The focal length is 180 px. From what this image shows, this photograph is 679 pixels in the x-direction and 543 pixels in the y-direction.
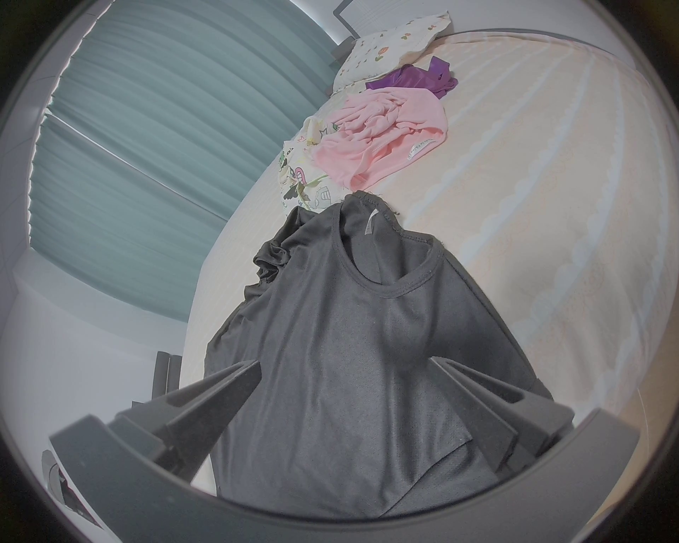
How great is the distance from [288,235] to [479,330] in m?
0.312

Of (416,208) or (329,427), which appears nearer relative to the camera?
(329,427)

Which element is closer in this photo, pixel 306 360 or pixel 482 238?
pixel 482 238

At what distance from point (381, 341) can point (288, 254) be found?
23.2 centimetres

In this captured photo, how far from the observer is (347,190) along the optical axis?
263mm

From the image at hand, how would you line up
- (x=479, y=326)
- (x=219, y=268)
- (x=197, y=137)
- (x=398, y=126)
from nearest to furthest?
(x=479, y=326) < (x=398, y=126) < (x=219, y=268) < (x=197, y=137)

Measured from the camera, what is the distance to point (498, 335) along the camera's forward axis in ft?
0.322

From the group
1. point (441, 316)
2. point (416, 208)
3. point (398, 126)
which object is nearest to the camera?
point (441, 316)

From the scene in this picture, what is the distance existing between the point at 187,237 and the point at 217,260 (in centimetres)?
101.3

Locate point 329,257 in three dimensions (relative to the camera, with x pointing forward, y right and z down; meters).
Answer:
(0.231, -0.011, -0.018)

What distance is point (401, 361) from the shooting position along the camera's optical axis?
5.29 inches

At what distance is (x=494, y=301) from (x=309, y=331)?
19.2 cm

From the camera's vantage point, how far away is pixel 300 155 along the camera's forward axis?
0.298 m

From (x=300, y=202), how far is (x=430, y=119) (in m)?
0.254

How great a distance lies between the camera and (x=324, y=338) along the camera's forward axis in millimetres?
200

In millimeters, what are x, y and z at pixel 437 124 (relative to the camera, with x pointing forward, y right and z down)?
(201, 144, -215)

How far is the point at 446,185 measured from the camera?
17.7 centimetres

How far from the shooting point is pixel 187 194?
3.869 feet

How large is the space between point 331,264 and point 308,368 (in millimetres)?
127

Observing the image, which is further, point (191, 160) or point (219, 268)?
point (191, 160)

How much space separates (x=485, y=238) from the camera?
0.133 m

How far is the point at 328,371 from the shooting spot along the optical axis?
7.04 inches

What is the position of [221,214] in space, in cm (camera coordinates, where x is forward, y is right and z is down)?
(141.9, -104.2, -50.5)
